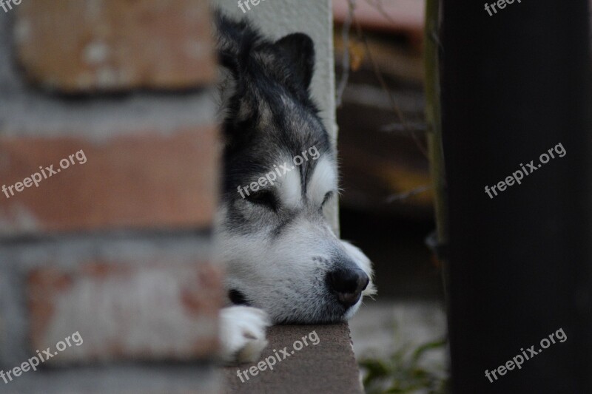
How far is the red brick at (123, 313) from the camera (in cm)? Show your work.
Endpoints: (27, 310), (221, 304)
Physical span ≈ 12.9 cm
Apparent span = √((221 − 27)² + (310 − 304)²) = 194 px
Focal length ≈ 3740 px
Depth = focal length × physical span / apparent span = 3740 × 12.9 / 194 = 248.7 cm
